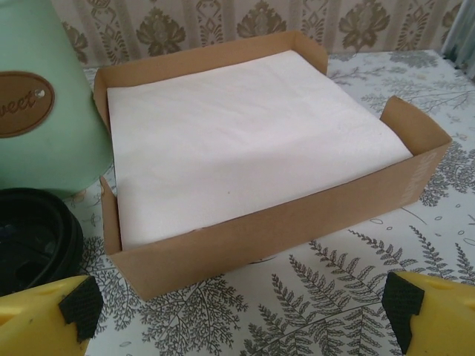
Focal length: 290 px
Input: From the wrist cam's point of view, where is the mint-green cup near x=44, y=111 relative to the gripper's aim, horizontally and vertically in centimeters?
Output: left 13.1 centimetres, up 3.1 centimetres
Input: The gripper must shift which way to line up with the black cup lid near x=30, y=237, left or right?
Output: left
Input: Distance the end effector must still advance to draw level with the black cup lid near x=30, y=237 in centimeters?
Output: roughly 8.3 centimetres
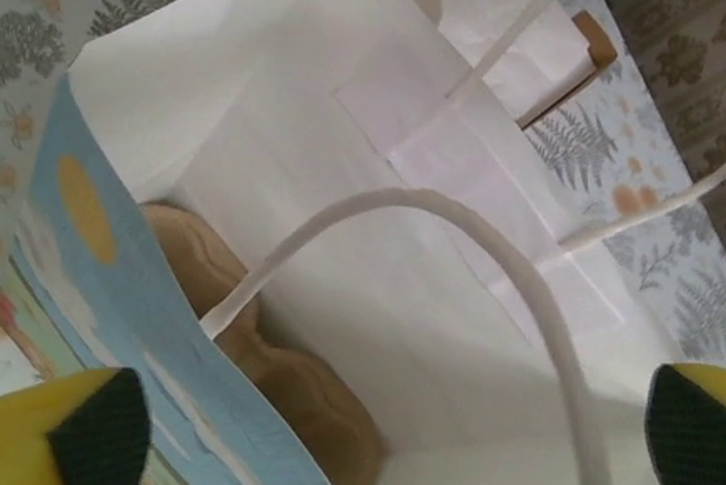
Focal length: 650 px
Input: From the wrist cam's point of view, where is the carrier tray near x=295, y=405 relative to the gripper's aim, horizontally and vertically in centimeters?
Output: left 5.5 centimetres, down 22.0 centimetres
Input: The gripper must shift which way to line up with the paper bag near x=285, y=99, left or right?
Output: left
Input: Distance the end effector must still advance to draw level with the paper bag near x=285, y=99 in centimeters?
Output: roughly 18.6 centimetres
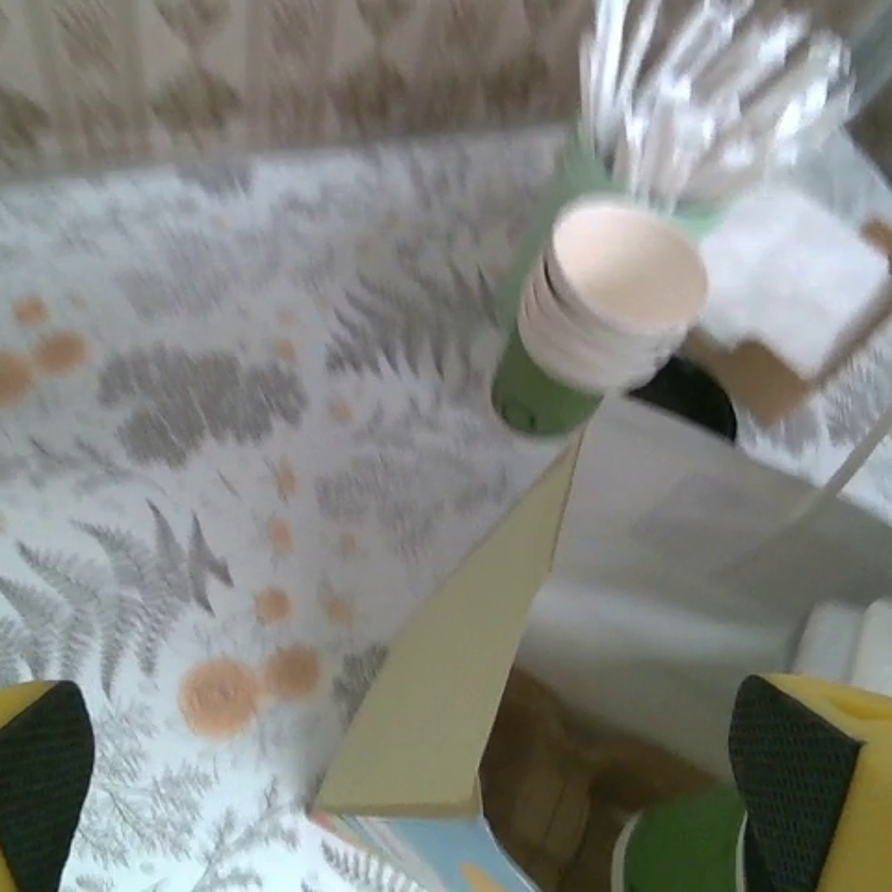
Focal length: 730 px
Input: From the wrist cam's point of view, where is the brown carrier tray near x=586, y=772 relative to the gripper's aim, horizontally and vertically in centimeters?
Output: right 9.5 centimetres, down 24.0 centimetres
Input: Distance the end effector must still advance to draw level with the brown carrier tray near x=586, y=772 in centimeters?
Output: roughly 19.1 centimetres
